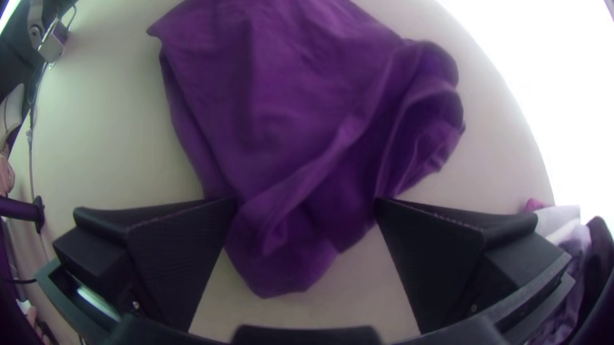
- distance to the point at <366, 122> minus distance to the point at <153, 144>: -4.7 cm
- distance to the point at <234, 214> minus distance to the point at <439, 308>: 5.4 cm
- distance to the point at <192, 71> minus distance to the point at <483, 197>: -4.7 cm
